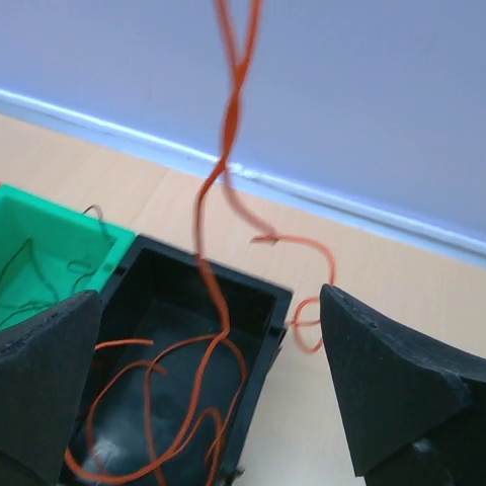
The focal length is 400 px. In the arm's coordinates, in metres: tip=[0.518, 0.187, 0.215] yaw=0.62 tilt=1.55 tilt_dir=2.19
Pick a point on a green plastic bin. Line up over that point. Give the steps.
Green plastic bin: pixel (25, 252)
Spot straight below the gripper: (202, 427)
Gap right in the image ≈ -0.160 m
Gap up in the image ≈ 0.137 m
Image right, in the arm's axes = (cos(yaw), sin(yaw)) = (cos(0.62), sin(0.62)) = (0.814, 0.581)
Image up, in the arm's axes = (-sin(yaw), cos(yaw)) = (-0.581, 0.814)
Move = gap right × image right + gap up × image up = -0.160 × (0.814, 0.581) + 0.137 × (-0.581, 0.814) = (-0.210, 0.019) m
New position = tip + move = (0.518, 0.187) + (-0.210, 0.019) = (0.308, 0.206) m
Distance to move = √((-0.210)² + 0.019²) = 0.211 m
Lined up to begin with (within 0.02 m)? 0.211 ≥ 0.02, so no
